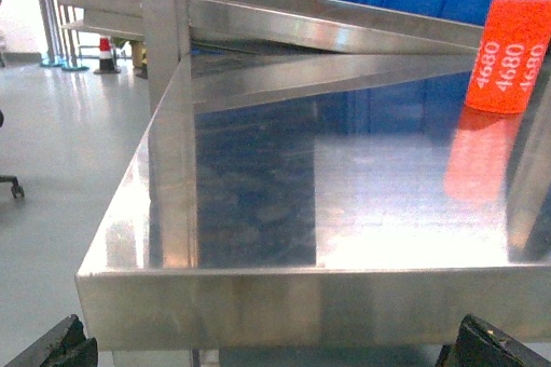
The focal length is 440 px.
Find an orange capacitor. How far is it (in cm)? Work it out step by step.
Position in the image: (519, 28)
Endpoints: (481, 43), (541, 61)
Size in pixels = √((541 − 481)² + (61 − 43)²) = 63 px
Actual size ≈ 4.9 cm
Distance from the camera = focal length × actual size / size in pixels = 440 × 4.9 / 63 = 34.2 cm
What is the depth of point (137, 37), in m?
0.702
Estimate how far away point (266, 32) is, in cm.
65.1
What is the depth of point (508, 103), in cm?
36.0
